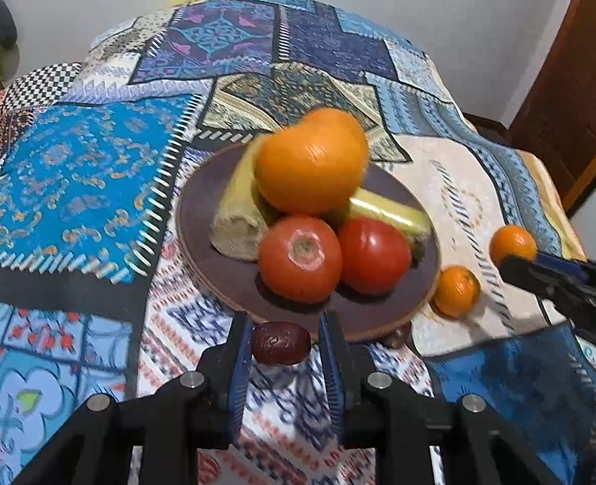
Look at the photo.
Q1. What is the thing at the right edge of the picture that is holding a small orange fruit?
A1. It is another black robotic gripper.

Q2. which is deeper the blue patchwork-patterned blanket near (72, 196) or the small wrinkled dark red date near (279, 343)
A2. the blue patchwork-patterned blanket

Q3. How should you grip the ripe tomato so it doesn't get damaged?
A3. Gently, without squeezing hard

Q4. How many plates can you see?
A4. One

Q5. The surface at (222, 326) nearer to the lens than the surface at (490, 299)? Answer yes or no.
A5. yes

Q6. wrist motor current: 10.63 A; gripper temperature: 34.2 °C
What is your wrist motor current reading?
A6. 10.63 A

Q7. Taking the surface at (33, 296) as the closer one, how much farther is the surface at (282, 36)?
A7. 286 mm

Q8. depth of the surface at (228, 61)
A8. 380 mm

